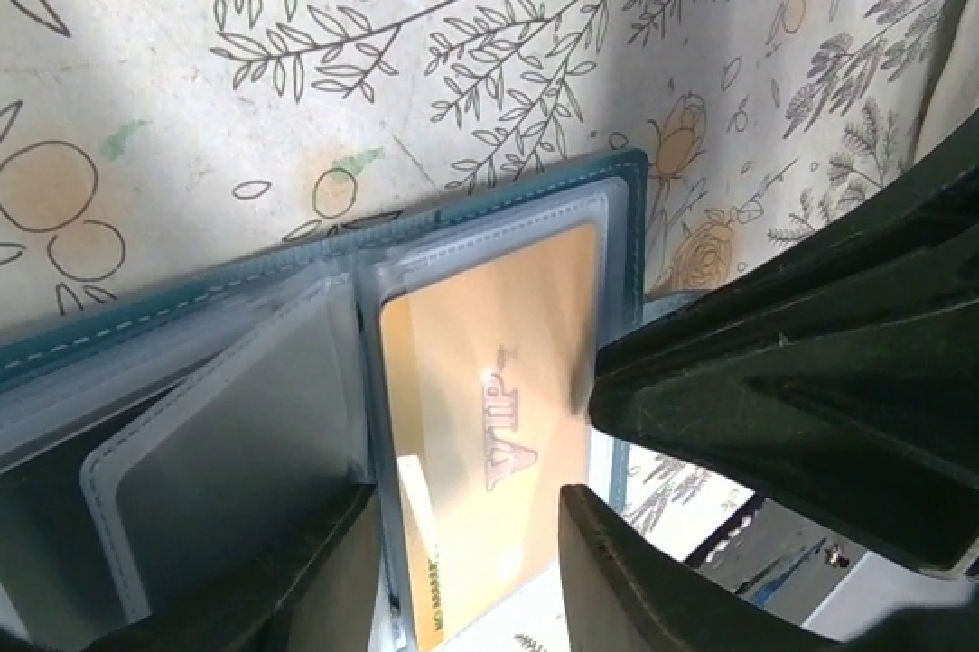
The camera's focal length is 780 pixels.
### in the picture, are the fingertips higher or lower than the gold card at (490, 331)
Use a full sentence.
In the picture, the fingertips appear lower than the gold card at (490, 331).

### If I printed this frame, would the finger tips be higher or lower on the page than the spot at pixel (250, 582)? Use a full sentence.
The finger tips are higher in the frame.

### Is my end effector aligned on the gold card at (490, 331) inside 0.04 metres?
yes

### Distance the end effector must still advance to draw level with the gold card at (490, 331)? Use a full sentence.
Along the tool axis, the gold card at (490, 331) sits beyond the tool tip by 1.0 inches.

